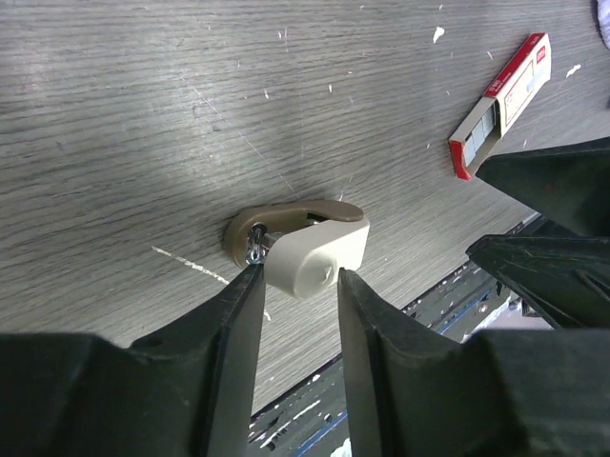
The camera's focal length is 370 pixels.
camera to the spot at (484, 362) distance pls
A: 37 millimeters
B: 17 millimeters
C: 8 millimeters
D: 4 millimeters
A
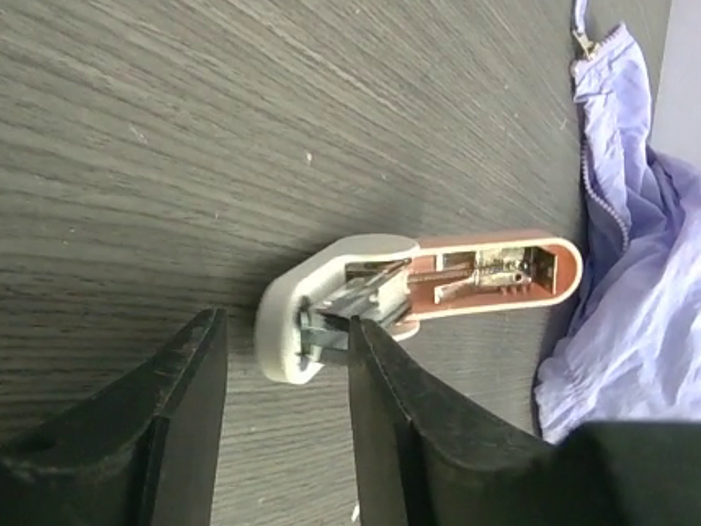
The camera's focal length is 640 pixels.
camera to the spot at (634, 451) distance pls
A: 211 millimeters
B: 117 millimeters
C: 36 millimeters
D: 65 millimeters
C
